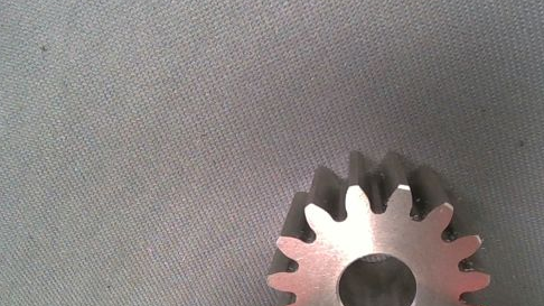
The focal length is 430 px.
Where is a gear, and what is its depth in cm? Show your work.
Pixel: (388, 294)
Edges: (283, 229), (464, 301)
Apparent span = √((464 - 283)² + (301 - 229)²) = 195 px
Actual span ≈ 3.7 cm
Distance from the camera = focal length · actual span / apparent span = 430 · 3.7 / 195 = 8.2 cm
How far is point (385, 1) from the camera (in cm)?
8.6
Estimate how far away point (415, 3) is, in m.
0.086
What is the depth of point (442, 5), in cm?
8.6
